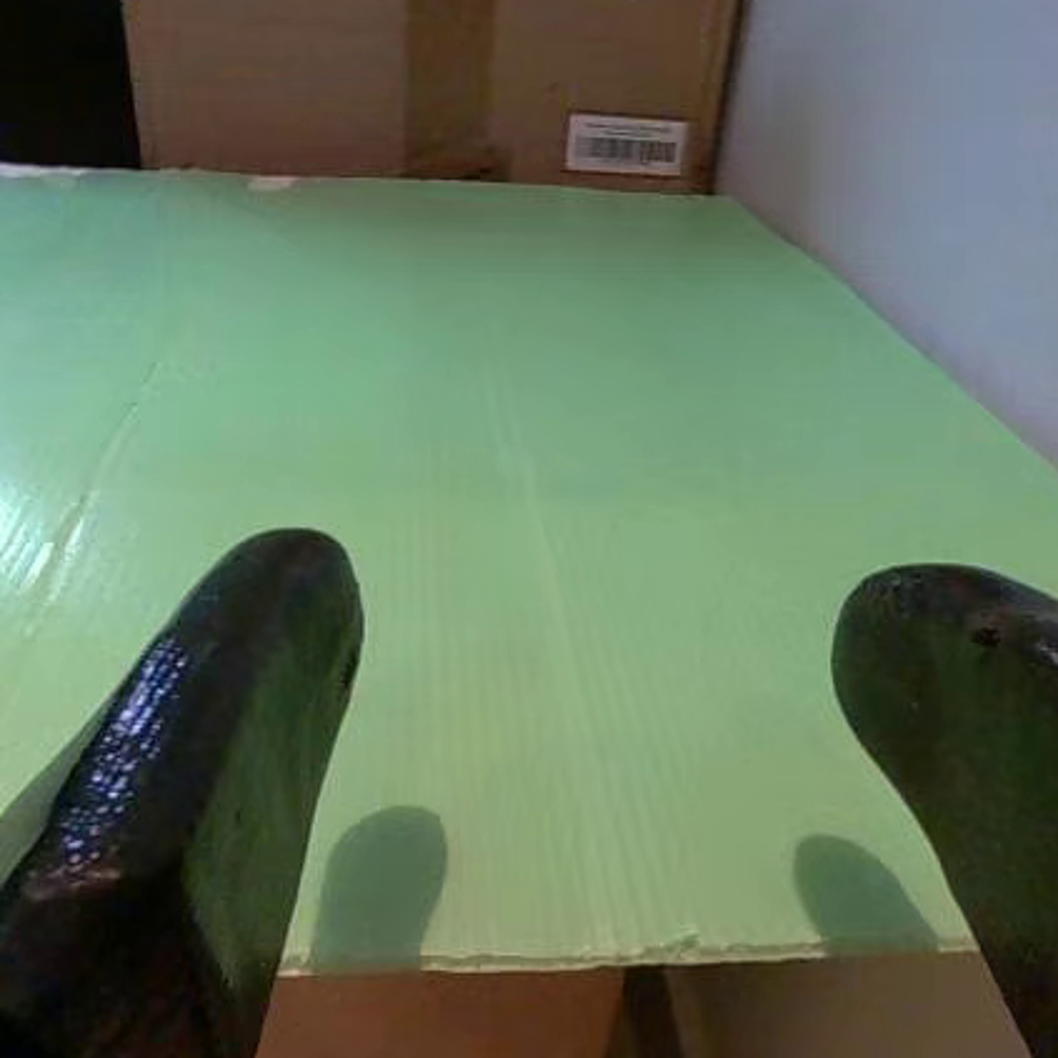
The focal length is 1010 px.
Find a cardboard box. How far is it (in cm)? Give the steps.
Position in the image: (486, 88)
Opposite edges: (133, 77), (726, 77)
Apparent size = 726 - 133 = 593 px
Actual size ≈ 35.7 cm
Depth = focal length × actual size / apparent size = 1010 × 35.7 / 593 = 60.8 cm
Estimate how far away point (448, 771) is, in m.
0.17
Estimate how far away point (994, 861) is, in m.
0.08
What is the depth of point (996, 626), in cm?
7.7
